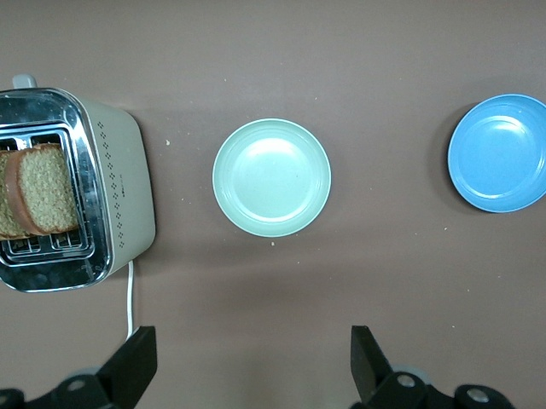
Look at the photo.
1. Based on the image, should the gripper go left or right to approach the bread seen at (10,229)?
left
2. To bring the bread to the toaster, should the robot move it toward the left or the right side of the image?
right
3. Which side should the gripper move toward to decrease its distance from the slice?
left
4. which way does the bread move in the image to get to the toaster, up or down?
up
